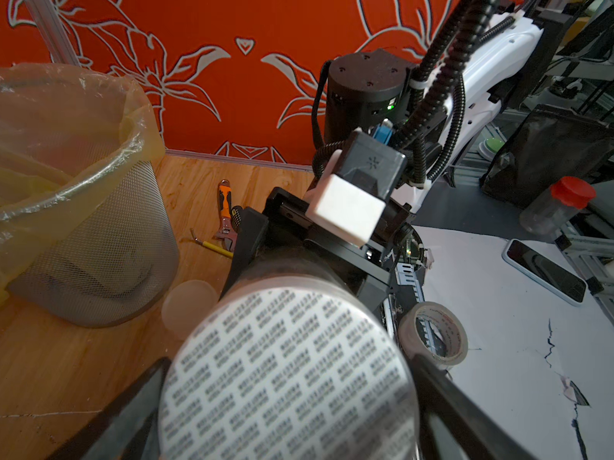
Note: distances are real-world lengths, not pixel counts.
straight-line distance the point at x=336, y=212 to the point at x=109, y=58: 80 cm
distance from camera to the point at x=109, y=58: 60 cm
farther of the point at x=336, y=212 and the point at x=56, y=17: the point at x=56, y=17
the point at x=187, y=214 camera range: 58 cm
